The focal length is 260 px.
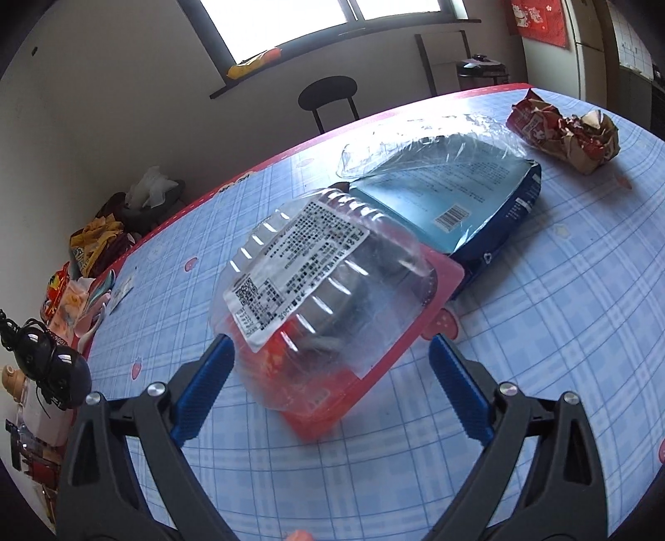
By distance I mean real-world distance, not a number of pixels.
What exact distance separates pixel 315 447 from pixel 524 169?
0.868 feet

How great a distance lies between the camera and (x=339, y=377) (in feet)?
0.453

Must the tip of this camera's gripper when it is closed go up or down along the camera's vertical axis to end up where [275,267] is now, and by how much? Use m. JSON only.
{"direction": "up", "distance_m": 0.035}

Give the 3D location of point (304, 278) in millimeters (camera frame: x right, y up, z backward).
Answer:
(-14, -5, -125)

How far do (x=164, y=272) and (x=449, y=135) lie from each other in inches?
16.40

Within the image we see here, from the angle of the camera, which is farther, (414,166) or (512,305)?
(414,166)

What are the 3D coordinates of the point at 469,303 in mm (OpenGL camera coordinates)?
(89, -23, -149)

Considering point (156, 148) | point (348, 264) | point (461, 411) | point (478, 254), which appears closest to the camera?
point (461, 411)

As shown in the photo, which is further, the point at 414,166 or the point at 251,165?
the point at 251,165

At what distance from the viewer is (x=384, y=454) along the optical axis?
11.1 centimetres

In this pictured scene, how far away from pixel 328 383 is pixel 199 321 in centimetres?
16.7

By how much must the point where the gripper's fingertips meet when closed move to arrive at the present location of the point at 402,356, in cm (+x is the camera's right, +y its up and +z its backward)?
(4.3, -1.9, -1.5)

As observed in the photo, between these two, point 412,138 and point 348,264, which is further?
point 412,138

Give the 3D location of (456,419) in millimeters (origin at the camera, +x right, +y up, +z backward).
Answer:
(67, -82, -109)

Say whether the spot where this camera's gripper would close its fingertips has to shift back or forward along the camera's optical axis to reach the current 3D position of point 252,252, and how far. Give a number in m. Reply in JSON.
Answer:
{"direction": "forward", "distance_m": 0.023}

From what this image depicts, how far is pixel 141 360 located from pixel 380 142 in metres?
0.365

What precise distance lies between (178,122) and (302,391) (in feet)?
4.075

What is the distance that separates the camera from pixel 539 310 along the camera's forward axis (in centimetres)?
12.3

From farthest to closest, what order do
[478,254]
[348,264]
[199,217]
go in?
[199,217] → [478,254] → [348,264]

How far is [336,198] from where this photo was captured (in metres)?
0.144

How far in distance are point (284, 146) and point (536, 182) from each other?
1.165 meters

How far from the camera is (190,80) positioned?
0.767 m

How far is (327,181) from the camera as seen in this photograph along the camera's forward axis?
31.2 centimetres

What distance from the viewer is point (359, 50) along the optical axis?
889 mm

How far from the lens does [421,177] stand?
0.204m

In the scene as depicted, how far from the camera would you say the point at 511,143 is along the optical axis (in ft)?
0.567

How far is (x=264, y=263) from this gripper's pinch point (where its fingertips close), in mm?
56
